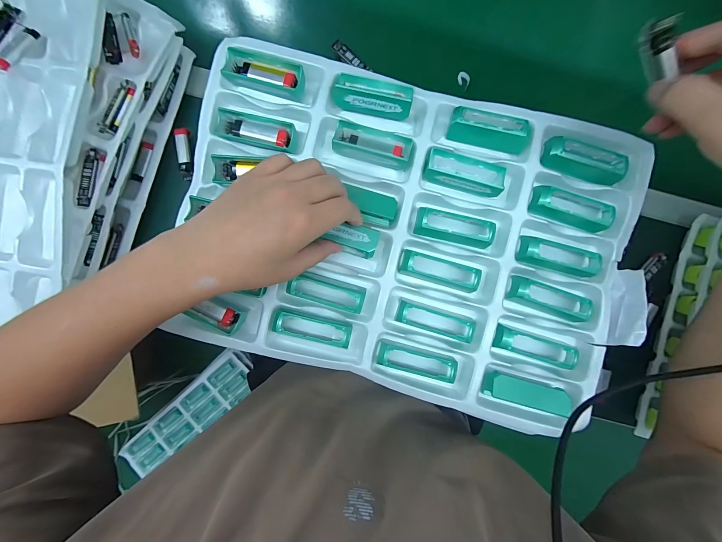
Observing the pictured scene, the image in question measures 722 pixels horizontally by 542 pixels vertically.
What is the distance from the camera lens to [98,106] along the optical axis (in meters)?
0.363

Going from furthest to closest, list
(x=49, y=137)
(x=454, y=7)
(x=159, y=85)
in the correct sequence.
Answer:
(x=454, y=7) > (x=159, y=85) > (x=49, y=137)

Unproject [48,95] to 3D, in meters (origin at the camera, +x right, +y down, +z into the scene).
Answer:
(-0.351, -0.197, 0.341)

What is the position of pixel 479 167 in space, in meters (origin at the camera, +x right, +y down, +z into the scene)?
(0.122, -0.106, 0.312)

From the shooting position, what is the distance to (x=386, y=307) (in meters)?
0.312

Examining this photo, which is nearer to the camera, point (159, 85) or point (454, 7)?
point (159, 85)

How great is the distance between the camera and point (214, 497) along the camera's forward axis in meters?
0.203

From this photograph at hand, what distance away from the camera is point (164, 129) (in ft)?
1.357

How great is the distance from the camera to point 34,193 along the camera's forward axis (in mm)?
336

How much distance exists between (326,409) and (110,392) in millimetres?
724

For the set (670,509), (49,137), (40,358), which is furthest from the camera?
(49,137)

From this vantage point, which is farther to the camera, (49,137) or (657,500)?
(49,137)

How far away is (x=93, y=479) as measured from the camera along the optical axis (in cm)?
21.9

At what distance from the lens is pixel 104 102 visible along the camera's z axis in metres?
0.367

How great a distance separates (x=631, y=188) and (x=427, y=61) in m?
0.401

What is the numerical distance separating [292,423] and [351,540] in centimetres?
10.4

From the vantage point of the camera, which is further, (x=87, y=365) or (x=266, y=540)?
(x=87, y=365)

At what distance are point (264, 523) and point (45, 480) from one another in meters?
0.152

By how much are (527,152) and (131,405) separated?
40.47 inches

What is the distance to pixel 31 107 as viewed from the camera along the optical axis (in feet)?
1.128

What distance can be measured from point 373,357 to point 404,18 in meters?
0.561

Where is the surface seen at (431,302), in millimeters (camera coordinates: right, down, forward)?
(77, 34, 329)

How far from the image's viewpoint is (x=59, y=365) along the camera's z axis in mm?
205
